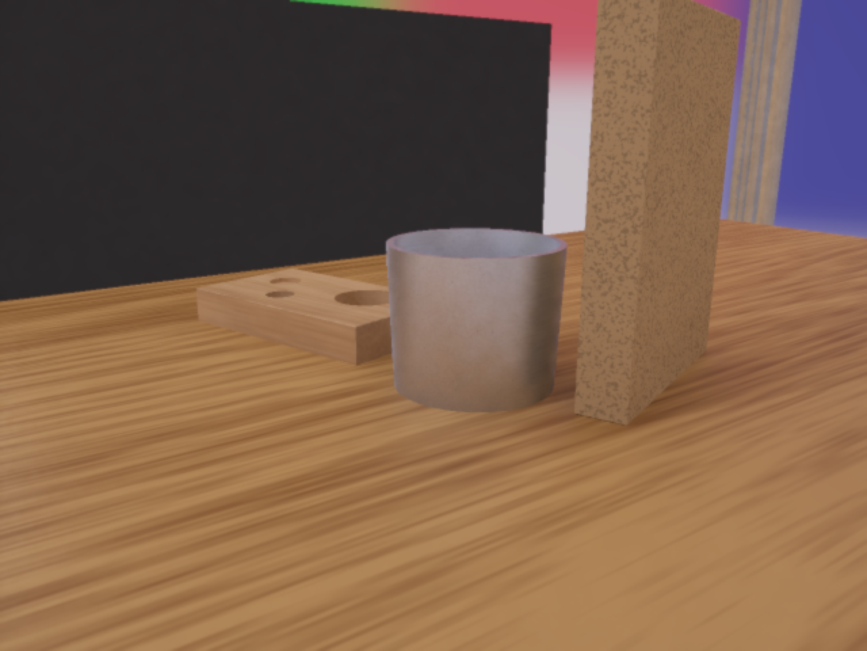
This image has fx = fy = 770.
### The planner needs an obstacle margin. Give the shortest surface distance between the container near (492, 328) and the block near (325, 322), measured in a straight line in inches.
0.9 inches

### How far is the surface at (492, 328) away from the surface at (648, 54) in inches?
5.2 inches

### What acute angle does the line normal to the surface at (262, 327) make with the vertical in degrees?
90°

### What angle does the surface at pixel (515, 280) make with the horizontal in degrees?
88°

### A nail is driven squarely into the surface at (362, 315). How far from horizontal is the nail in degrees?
90°

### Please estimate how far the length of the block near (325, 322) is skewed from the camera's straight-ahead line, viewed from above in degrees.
51°

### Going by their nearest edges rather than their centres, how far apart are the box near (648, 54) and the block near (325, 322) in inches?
4.8 inches

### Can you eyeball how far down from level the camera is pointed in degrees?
16°

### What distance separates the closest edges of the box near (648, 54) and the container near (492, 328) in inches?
0.7 inches

